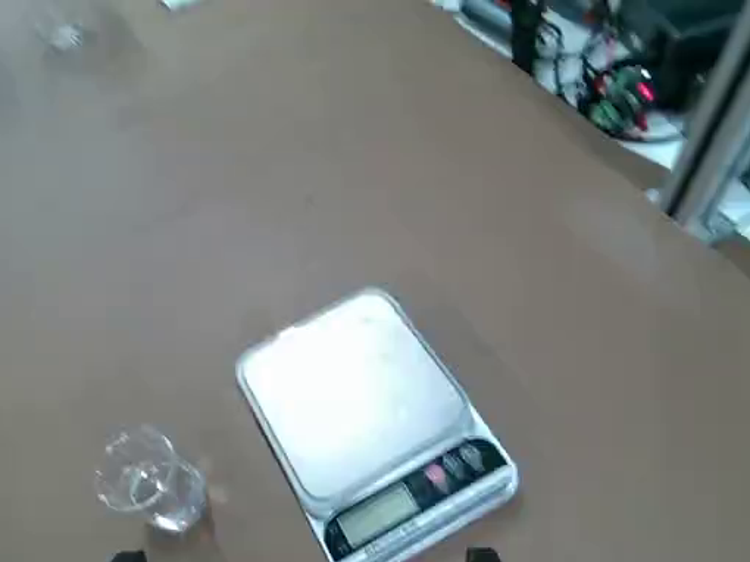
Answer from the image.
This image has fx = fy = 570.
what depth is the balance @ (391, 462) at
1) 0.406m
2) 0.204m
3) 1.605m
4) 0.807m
1) 0.406m
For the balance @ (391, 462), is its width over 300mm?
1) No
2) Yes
1) No
